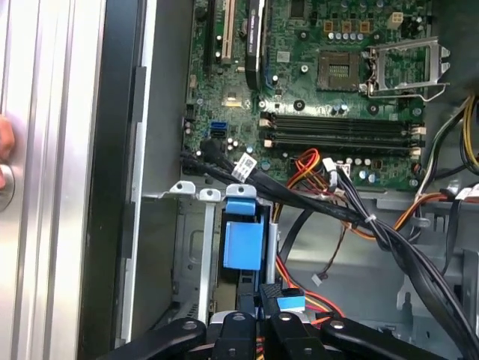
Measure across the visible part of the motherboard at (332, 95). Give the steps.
True size: about 23.5 cm
Endpoints: (187, 95), (423, 95)
Size in pixels = 423 - 187 = 236 px
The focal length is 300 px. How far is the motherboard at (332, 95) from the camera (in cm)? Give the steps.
Distance = focal length * true size / size in pixels = 300 * 23.5 / 236 = 29.9 cm
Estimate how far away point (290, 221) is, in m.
0.322
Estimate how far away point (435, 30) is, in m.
0.296
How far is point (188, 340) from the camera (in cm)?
9.8
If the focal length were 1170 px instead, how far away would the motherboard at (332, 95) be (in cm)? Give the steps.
Distance = focal length * true size / size in pixels = 1170 * 23.5 / 236 = 116.5 cm
